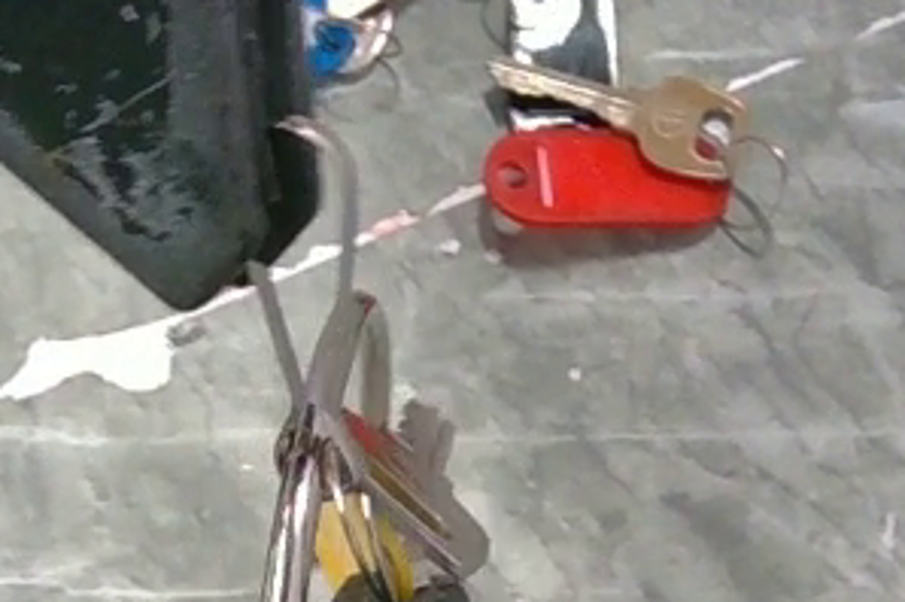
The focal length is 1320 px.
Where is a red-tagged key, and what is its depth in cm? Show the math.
Location: (566, 177)
Edge pixels: (484, 177), (727, 182)
Apparent span = √((727 − 484)² + (182 − 177)²) = 243 px
True span ≈ 4.7 cm
Depth = focal length × true span / apparent span = 1320 × 4.7 / 243 = 25.5 cm
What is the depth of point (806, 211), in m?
0.258
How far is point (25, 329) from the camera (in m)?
0.256
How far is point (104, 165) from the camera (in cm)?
11.3
